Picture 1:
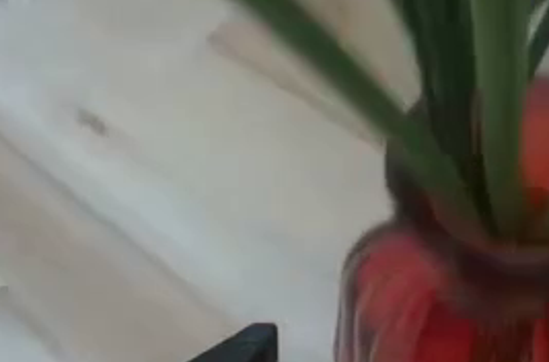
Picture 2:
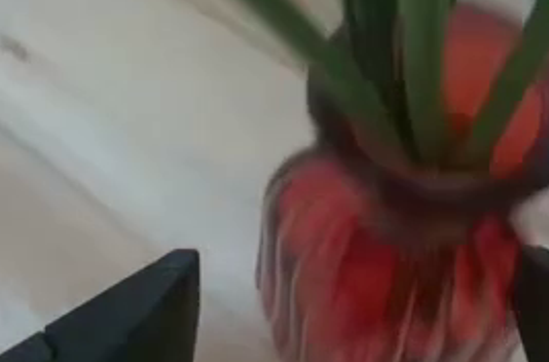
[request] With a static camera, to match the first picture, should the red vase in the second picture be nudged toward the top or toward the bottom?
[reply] toward the bottom
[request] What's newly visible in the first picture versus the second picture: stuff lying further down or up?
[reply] up
